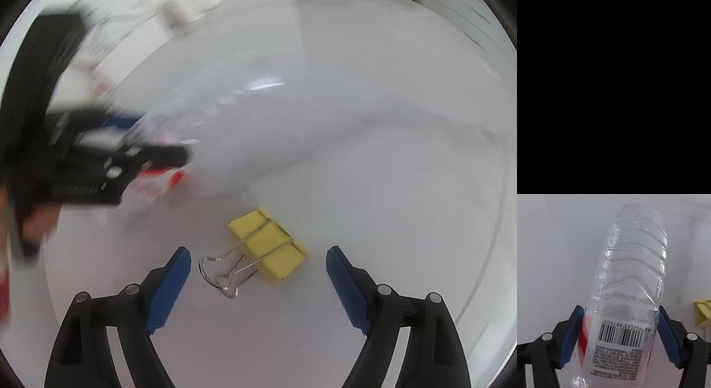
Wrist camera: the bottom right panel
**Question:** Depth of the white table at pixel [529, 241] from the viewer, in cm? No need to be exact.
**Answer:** 15 centimeters, roughly.

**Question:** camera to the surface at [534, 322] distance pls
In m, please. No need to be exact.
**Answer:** It's roughly 0.13 meters from the lens.

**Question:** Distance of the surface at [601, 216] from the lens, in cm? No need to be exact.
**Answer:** Looks like 16 centimeters.

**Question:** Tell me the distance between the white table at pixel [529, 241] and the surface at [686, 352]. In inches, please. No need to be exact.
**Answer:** Around 8 inches, point to point.

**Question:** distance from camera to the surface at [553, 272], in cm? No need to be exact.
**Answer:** 15 centimeters, roughly.

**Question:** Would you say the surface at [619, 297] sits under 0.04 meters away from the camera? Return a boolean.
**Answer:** False

